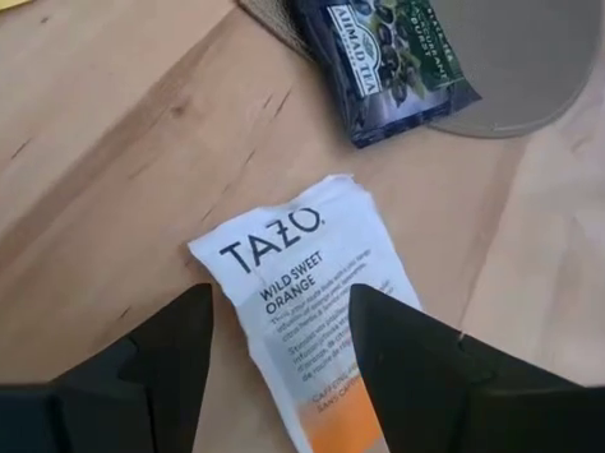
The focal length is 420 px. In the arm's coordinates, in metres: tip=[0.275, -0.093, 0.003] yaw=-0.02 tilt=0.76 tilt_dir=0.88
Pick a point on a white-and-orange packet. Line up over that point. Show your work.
White-and-orange packet: pixel (324, 324)
Going straight down, the gripper lands at: (271, 306)
Error right in the image ~ 0.019 m
Error up in the image ~ -0.005 m
Image right, in the arm's axes = (cos(yaw), sin(yaw)) = (cos(-0.02), sin(-0.02)) = (1.000, -0.020)
Image up, in the arm's axes = (-sin(yaw), cos(yaw)) = (0.020, 1.000)
Move = error right * image right + error up * image up = 0.019 * (1.000, -0.020) + (-0.005) * (0.020, 1.000) = (0.019, -0.005) m
Target = tip + move = (0.275, -0.093) + (0.019, -0.005) = (0.294, -0.098) m
Distance to move = sqrt(0.019**2 + (-0.005)**2) = 0.01965 m
Lined up before the move (within 0.02 m)? 0.01965 < 0.02, so yes
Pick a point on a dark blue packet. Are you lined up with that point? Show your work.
Dark blue packet: pixel (387, 64)
Going straight down, the gripper lands at: (271, 306)
Error right in the image ~ 0.044 m
Error up in the image ~ 0.086 m
Image right, in the arm's axes = (cos(yaw), sin(yaw)) = (cos(-0.02), sin(-0.02)) = (1.000, -0.020)
Image up, in the arm's axes = (-sin(yaw), cos(yaw)) = (0.020, 1.000)
Move = error right * image right + error up * image up = 0.044 * (1.000, -0.020) + 0.086 * (0.020, 1.000) = (0.046, 0.085) m
Target = tip + move = (0.275, -0.093) + (0.046, 0.085) = (0.321, -0.008) m
Distance to move = sqrt(0.046**2 + 0.085**2) = 0.097 m
Lined up (within 0.02 m)? 0.097 >= 0.02, so no
